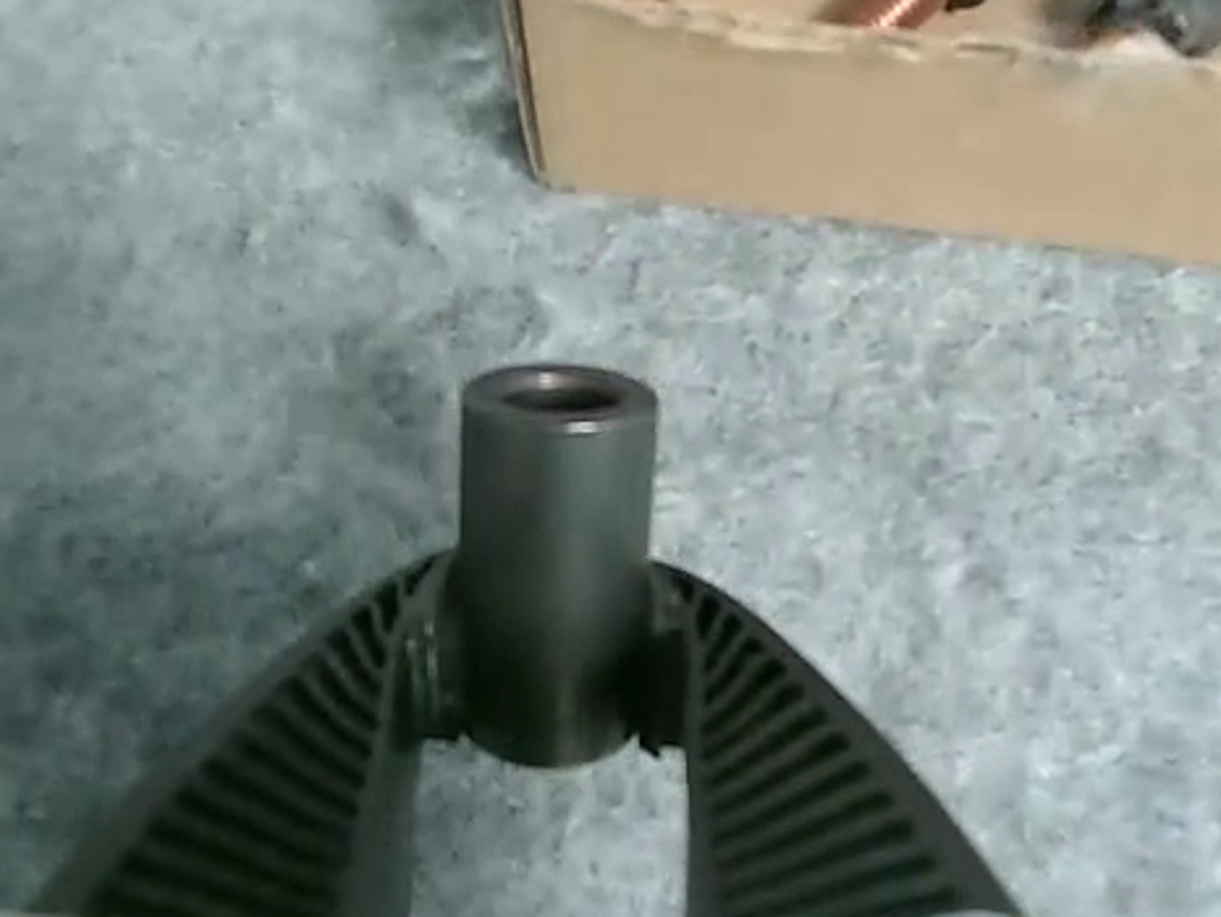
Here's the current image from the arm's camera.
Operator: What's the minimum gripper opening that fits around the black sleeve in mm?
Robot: 18 mm
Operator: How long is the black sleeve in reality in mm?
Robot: 39 mm
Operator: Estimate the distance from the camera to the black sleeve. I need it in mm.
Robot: 104 mm
